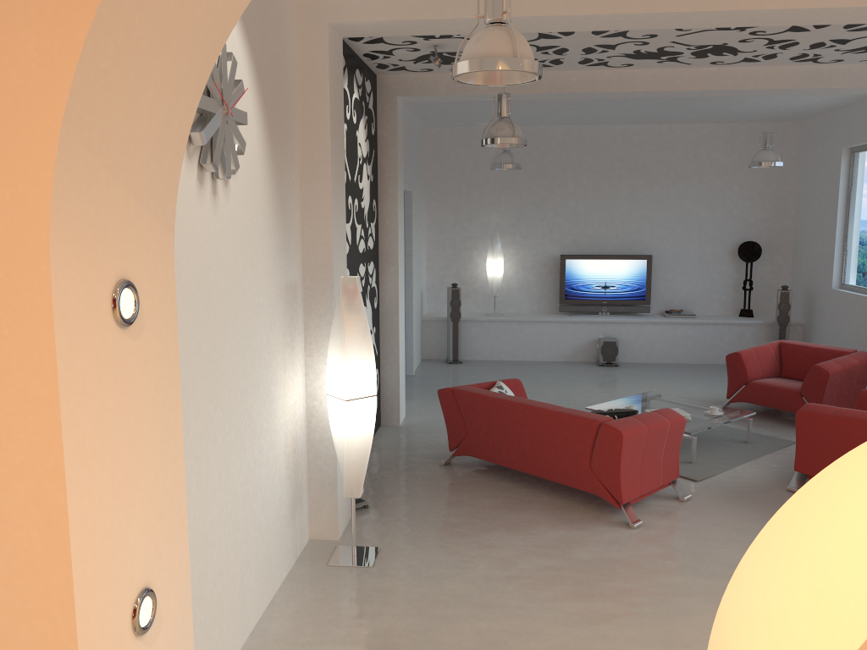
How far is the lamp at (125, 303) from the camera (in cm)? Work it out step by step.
Edge pixels: (125, 279), (125, 327)
True size ≈ 10.2 cm
Size in pixels = 327 - 279 = 48 px
Focal length ≈ 750 px
Depth = focal length · true size / size in pixels = 750 · 10.2 / 48 = 159.4 cm
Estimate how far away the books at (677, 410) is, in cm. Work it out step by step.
Edge pixels: (644, 410), (691, 418)
True size ≈ 44.8 cm
Size in pixels = √((691 - 644)² + (418 - 410)²) = 48 px
Depth = focal length · true size / size in pixels = 750 · 44.8 / 48 = 700.0 cm
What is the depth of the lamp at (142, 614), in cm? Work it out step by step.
Edge pixels: (147, 587), (140, 636)
True size ≈ 11.0 cm
Size in pixels = √((147 - 140)² + (636 - 587)²) = 49 px
Depth = focal length · true size / size in pixels = 750 · 11.0 / 49 = 168.4 cm
